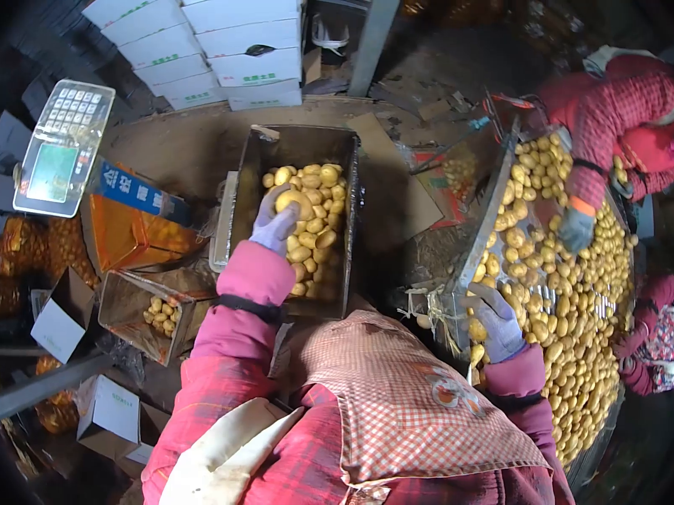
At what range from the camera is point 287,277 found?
0.36 m

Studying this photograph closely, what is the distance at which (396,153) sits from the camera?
116.5 cm

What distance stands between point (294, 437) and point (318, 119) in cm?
136.0

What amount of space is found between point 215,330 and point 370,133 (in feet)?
3.84

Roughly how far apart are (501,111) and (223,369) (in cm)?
121.9

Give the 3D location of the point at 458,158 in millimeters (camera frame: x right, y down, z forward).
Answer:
(577, -445, 1073)

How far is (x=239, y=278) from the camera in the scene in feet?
1.05

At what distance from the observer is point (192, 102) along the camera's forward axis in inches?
43.30

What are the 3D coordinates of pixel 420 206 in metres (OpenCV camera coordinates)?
(0.400, -0.222, 1.188)

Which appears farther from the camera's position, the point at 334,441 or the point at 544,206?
the point at 544,206

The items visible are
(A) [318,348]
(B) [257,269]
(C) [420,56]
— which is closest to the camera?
(B) [257,269]

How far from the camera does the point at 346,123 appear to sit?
1.21 meters

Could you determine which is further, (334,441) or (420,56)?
(420,56)

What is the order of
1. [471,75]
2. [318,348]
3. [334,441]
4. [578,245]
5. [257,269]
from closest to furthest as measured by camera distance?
1. [334,441]
2. [257,269]
3. [318,348]
4. [578,245]
5. [471,75]

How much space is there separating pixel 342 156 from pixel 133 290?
2.534 feet

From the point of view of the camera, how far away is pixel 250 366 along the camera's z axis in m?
0.27

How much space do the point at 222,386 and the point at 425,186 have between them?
1.21 m

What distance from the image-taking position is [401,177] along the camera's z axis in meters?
1.18

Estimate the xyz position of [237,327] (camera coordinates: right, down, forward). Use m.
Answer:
(-0.121, 0.093, 0.292)

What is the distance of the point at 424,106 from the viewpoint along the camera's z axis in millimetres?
1231

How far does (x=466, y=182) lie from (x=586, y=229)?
0.81m

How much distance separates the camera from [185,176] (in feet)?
3.67
